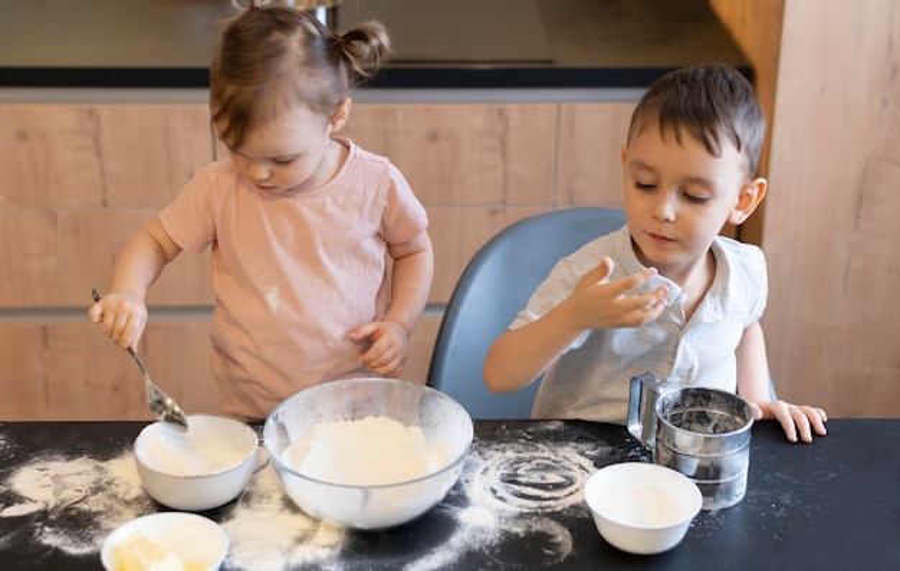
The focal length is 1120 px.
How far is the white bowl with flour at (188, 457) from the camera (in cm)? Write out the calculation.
Edge pixels: (133, 452), (258, 452)
Physical span: about 12.9 cm
Apparent span = 258 - 133 = 125 px
Distance = focal length * physical span / apparent span = 1120 * 12.9 / 125 = 115.6 cm
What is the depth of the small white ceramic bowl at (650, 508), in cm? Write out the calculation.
Edge pixels: (584, 499), (702, 499)
Physical span: about 11.7 cm
Apparent span = 702 - 584 = 118 px
Distance = focal length * physical span / apparent span = 1120 * 11.7 / 118 = 111.1 cm
